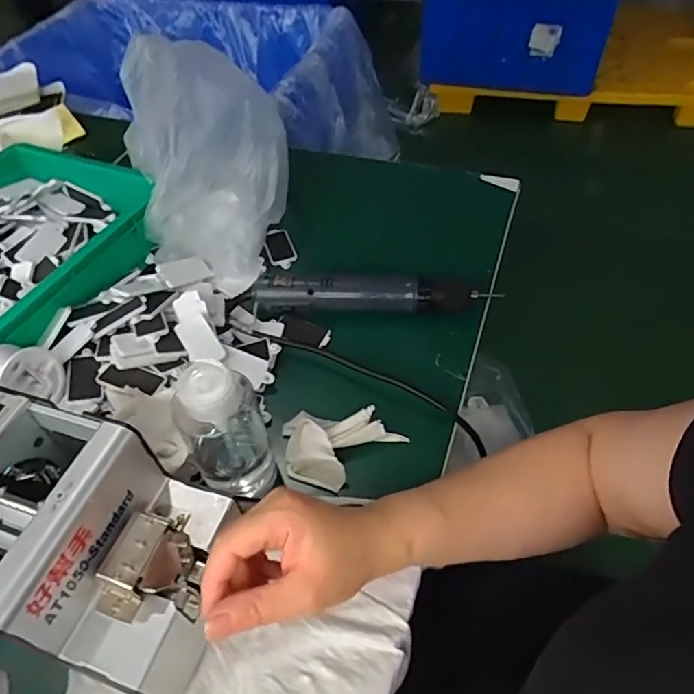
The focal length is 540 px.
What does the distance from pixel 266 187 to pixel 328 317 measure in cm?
17.9

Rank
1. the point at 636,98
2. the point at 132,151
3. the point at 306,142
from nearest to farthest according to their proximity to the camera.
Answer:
the point at 132,151, the point at 306,142, the point at 636,98

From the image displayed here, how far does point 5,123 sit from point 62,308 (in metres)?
0.464

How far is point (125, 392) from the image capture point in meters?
0.495

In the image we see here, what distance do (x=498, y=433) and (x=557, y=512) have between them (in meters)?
0.631

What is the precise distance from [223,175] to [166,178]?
0.206ft

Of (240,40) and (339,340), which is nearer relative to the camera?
(339,340)

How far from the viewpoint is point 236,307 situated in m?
0.600

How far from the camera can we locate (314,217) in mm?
913

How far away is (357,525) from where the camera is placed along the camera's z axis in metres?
0.344

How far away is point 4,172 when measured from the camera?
0.701 m

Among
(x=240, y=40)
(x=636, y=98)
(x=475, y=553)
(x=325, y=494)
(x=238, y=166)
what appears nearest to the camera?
(x=475, y=553)

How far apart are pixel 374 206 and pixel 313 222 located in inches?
4.82

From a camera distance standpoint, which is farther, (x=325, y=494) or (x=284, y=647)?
(x=325, y=494)

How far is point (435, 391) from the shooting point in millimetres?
541

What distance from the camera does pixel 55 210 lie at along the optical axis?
68.9 centimetres

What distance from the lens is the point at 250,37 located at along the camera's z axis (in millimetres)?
1216

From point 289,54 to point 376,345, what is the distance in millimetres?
939

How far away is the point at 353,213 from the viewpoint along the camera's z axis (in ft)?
2.904

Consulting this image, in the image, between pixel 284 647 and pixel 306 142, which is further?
pixel 306 142

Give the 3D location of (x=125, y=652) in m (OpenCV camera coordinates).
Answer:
(-0.131, 0.181, 0.317)

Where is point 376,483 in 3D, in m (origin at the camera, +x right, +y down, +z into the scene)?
(0.026, 0.119, 0.470)

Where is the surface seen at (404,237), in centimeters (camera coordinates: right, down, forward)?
(9.6, -18.3, 89.7)
